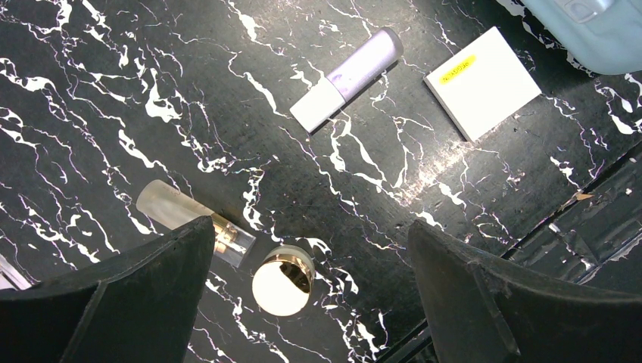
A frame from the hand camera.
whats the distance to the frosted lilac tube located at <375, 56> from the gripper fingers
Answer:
204 mm
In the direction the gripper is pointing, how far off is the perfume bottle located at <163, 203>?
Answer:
107 mm
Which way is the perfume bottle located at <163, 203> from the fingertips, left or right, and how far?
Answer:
145 mm left
